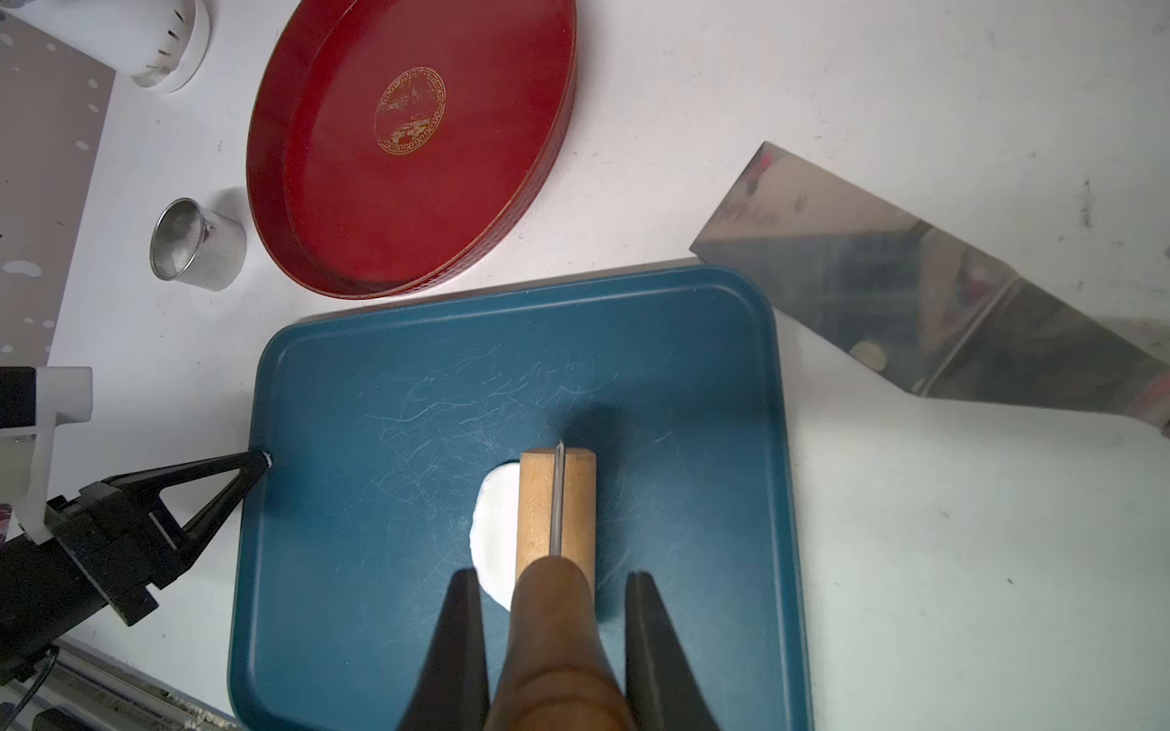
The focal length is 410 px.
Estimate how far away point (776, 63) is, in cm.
24.0
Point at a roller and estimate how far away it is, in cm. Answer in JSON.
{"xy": [538, 500], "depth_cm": 18.5}
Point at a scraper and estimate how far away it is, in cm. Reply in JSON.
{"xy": [887, 285], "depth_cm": 20.7}
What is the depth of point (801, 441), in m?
0.209
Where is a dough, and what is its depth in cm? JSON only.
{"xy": [495, 529], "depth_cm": 22.9}
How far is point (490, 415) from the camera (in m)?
0.263
